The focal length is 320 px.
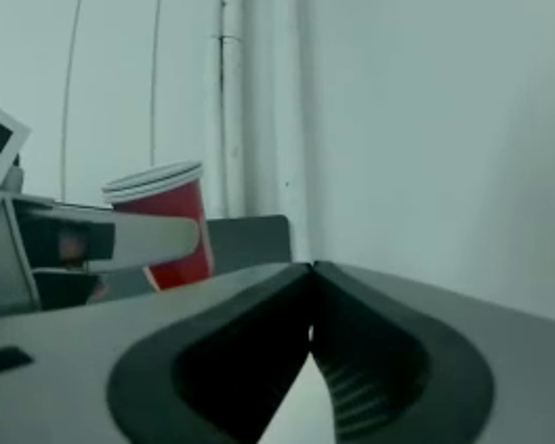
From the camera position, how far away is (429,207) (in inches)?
26.53

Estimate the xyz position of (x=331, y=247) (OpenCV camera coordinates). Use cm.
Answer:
(17.2, 8.6, 106.8)

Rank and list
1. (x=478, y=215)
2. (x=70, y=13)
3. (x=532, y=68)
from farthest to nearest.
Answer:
(x=70, y=13) → (x=478, y=215) → (x=532, y=68)

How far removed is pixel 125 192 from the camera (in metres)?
0.209

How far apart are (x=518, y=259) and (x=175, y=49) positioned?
1.054 m

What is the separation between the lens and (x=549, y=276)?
38.1 centimetres

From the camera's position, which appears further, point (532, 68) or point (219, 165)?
point (219, 165)

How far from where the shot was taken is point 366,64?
87.5 cm

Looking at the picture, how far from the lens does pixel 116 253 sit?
17.6 cm

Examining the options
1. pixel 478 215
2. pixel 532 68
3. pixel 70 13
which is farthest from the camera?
pixel 70 13

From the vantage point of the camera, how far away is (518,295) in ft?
1.481

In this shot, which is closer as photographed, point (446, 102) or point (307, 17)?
point (446, 102)

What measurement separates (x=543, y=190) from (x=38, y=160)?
1.283m

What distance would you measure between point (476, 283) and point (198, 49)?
38.94 inches

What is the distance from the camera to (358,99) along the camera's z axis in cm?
99.4

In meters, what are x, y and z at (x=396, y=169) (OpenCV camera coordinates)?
(0.309, -0.126, 0.794)

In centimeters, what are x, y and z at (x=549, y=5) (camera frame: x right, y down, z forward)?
(36.1, -25.7, 26.0)

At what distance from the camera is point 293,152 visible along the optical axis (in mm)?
914

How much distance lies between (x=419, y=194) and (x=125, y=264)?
2.215 feet

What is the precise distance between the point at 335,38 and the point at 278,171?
0.514 meters

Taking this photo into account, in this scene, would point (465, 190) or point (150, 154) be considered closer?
point (465, 190)

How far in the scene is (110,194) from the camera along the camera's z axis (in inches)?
8.34

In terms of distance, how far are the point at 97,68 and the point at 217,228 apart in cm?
64.6
